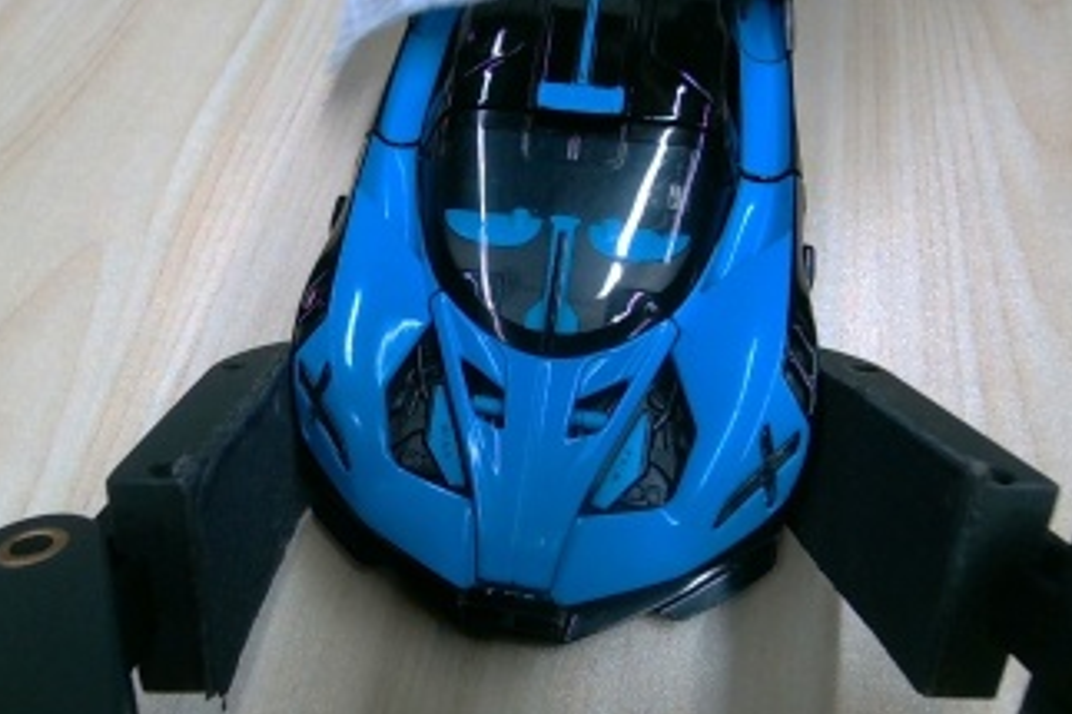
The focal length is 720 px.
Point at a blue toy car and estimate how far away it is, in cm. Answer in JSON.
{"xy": [555, 333], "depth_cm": 8.4}
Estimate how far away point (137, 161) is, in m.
0.142
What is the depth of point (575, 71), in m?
0.094
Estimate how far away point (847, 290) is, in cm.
11.8
